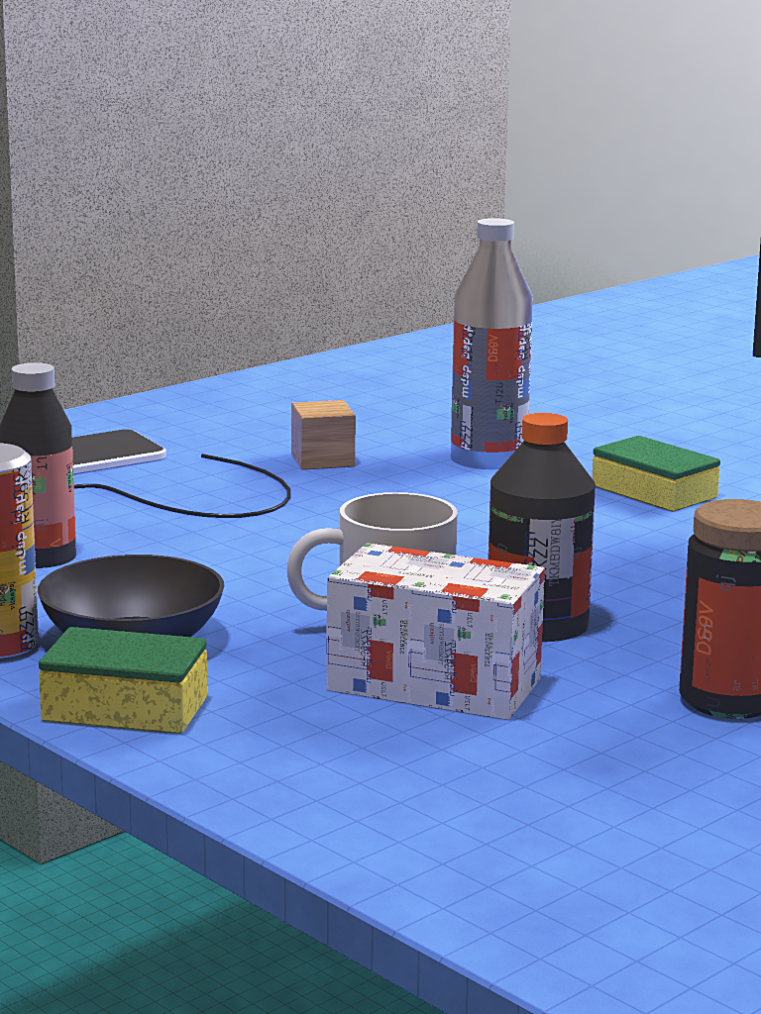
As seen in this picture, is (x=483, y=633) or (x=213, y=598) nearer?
(x=483, y=633)

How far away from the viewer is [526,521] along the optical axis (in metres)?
1.395

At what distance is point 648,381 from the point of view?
204.4cm

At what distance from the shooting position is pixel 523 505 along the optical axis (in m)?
1.393

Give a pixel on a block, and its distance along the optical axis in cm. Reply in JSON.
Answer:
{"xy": [323, 435], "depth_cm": 176.3}

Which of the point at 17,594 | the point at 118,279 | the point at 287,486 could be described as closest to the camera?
the point at 17,594

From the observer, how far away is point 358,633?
131.9 cm

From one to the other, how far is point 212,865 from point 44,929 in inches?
51.71

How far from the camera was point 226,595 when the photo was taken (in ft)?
4.902

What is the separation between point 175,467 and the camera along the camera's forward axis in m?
1.770

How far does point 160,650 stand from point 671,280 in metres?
1.305

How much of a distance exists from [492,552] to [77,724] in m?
0.308

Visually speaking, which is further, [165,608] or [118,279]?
[118,279]

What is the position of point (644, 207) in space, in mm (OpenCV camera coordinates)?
(487, -553, 3938)

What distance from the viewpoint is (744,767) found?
4.074ft

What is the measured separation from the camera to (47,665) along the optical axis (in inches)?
50.27

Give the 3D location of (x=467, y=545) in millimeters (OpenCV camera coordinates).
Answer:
(65, 29, 1599)

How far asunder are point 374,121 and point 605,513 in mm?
1089
